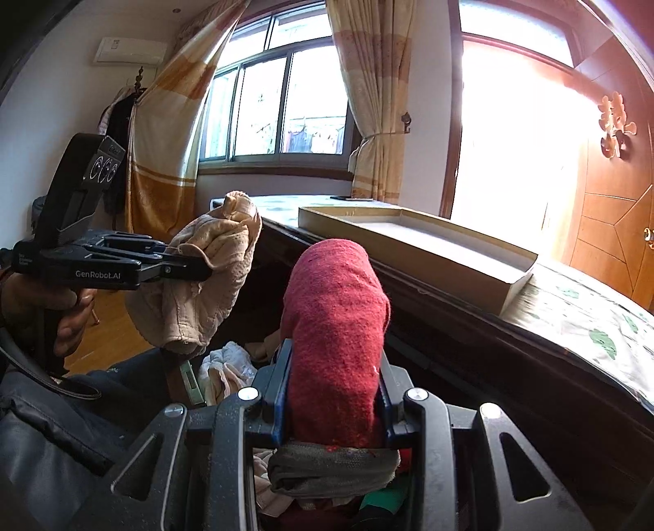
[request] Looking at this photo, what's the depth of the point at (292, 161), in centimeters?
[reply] Measured from the camera, the point at (292, 161) is 154.8 centimeters away.
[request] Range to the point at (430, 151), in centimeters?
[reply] From the lens, the point at (430, 151) is about 113.5 centimeters away.
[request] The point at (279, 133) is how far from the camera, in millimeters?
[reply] Relative to the camera, the point at (279, 133) sits at a depth of 1561 millimeters.
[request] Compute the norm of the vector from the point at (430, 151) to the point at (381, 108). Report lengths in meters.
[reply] A string stretched from the point at (430, 151) to the point at (381, 108) would measure 0.355 meters.
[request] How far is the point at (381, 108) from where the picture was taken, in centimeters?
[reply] From where the picture was taken, the point at (381, 108) is about 109.2 centimeters away.
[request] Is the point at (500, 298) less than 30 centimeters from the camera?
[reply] yes
